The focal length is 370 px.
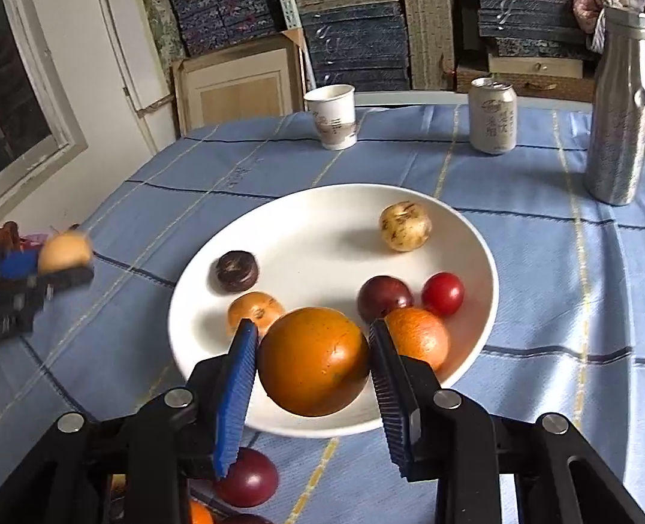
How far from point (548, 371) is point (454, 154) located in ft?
1.056

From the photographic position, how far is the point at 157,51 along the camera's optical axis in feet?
4.474

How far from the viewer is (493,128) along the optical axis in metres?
0.401

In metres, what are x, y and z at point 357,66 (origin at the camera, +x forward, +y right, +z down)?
(1.252, 0.136, -0.732)

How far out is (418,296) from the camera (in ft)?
0.930

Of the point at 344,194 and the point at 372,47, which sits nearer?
the point at 344,194

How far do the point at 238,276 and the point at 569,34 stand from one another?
128.1 centimetres

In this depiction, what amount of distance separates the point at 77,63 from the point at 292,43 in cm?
87.0

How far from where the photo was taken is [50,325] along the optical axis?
1.158 ft

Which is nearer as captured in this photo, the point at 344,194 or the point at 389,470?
the point at 389,470

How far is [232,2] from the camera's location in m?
1.249

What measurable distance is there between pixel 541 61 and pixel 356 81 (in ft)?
2.306

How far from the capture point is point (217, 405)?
0.245 ft

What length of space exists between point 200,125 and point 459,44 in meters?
1.127

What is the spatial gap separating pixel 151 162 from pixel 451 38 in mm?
1073

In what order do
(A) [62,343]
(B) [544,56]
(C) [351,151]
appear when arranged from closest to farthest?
(A) [62,343] < (C) [351,151] < (B) [544,56]

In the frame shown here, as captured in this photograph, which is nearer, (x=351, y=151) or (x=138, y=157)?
(x=351, y=151)

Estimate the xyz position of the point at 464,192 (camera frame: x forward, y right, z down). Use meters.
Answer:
(0.381, 0.157, -0.075)

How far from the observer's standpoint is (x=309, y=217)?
370 millimetres

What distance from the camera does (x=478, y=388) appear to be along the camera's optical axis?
220 mm

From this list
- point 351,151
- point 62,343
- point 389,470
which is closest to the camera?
point 389,470

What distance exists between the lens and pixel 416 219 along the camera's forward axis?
300mm

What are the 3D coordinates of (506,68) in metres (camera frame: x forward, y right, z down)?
(1.012, 0.631, -0.641)
